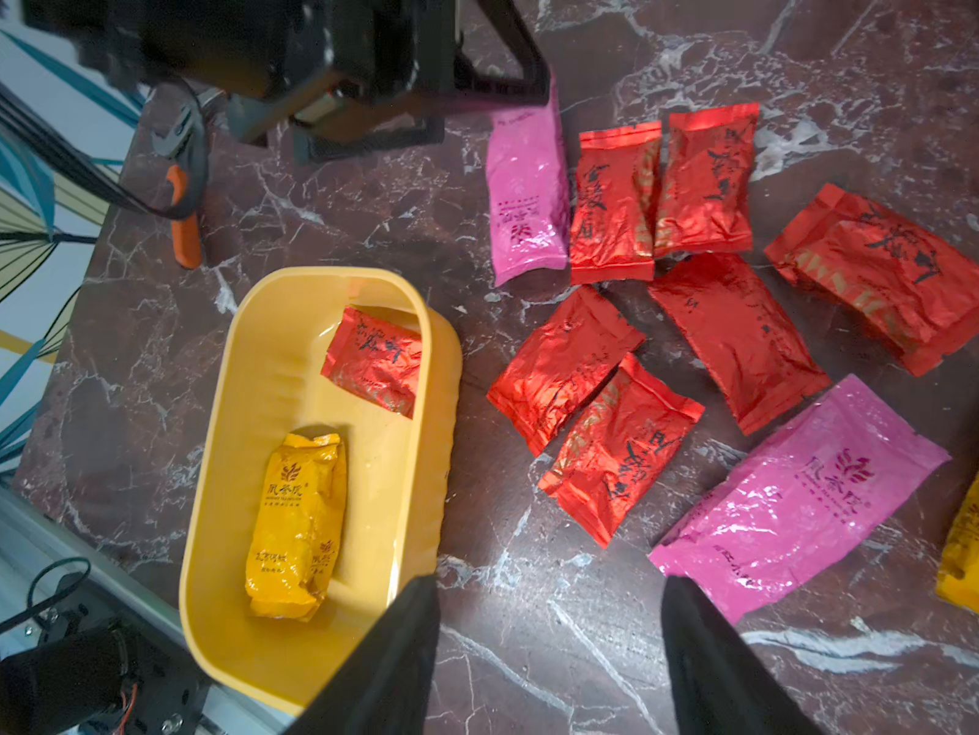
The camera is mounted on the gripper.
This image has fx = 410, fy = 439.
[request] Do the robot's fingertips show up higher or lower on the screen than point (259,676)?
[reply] The robot's fingertips are higher in the picture.
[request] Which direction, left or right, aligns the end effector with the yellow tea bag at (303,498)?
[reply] I'd say left.
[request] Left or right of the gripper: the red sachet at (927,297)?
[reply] Going by the photo, right.
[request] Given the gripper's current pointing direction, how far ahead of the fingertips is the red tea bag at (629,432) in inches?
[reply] About 5.2 inches, forward only.
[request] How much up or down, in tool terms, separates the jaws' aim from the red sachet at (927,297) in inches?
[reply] 0.9 inches up relative to the gripper axis.
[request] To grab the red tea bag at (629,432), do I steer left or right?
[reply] I'm going with right.
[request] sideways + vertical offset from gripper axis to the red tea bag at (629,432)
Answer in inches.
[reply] Move 1.8 inches right and 2.0 inches down.
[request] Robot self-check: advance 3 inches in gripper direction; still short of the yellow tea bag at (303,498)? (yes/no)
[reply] Yes.
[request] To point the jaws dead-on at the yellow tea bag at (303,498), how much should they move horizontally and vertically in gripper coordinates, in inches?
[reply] It's 6.8 inches left and 4.8 inches down.
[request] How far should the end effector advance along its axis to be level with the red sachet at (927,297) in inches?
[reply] 5.3 inches.
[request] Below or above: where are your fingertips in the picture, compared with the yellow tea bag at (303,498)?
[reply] The fingertips appear below the yellow tea bag at (303,498) in the picture.
